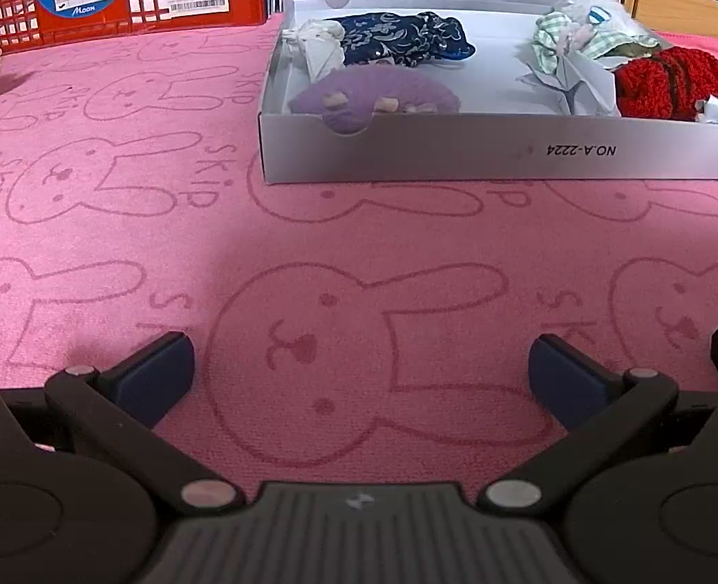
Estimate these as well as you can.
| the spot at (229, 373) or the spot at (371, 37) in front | the spot at (229, 373) |
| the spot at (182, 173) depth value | 9.2 inches |
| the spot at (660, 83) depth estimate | 9.6 inches |
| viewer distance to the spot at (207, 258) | 7.6 inches |
